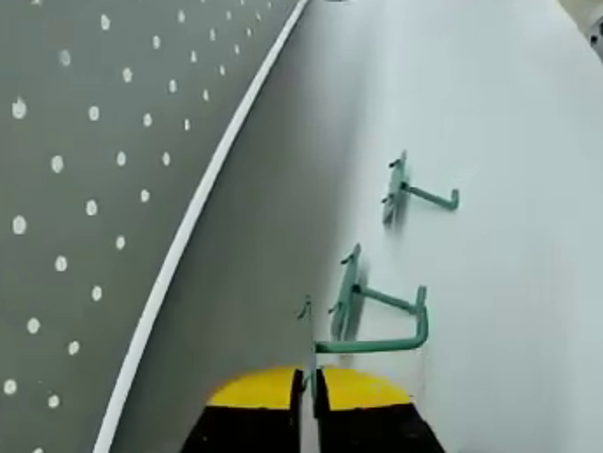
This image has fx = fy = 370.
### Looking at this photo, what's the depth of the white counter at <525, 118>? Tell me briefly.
Measured from the camera, the white counter at <525, 118> is 9.5 inches away.

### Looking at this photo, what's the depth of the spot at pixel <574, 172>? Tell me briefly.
Measured from the camera, the spot at pixel <574, 172> is 8.2 inches away.

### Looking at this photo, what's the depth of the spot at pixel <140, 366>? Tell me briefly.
Measured from the camera, the spot at pixel <140, 366> is 6.7 inches away.

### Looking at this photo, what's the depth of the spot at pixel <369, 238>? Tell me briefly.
Measured from the camera, the spot at pixel <369, 238> is 7.9 inches away.

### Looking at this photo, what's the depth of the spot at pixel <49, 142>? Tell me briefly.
Measured from the camera, the spot at pixel <49, 142> is 4.0 inches away.

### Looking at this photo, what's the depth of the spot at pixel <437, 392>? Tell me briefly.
Measured from the camera, the spot at pixel <437, 392> is 6.0 inches away.

